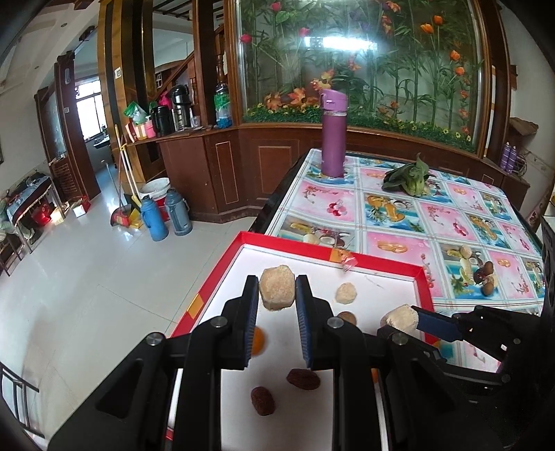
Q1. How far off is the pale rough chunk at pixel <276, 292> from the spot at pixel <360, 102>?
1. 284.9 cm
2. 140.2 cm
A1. 2

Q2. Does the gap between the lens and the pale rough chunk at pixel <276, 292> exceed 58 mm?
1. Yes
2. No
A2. 1

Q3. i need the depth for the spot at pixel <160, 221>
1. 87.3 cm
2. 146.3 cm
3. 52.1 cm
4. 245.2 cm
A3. 2

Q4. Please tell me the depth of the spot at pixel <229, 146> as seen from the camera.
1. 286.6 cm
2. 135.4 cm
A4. 2

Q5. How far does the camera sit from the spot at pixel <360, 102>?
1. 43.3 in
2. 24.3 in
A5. 1

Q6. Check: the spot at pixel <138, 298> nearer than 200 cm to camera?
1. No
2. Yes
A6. 2

